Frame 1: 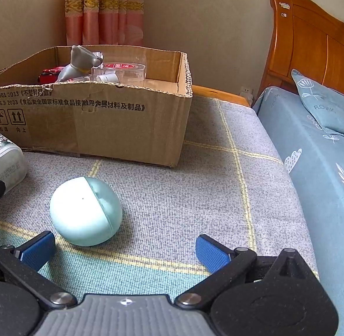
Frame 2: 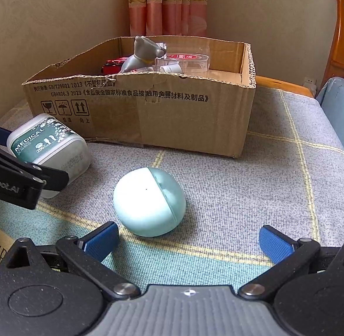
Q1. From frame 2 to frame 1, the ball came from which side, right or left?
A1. right

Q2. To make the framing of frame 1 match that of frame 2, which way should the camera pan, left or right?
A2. left

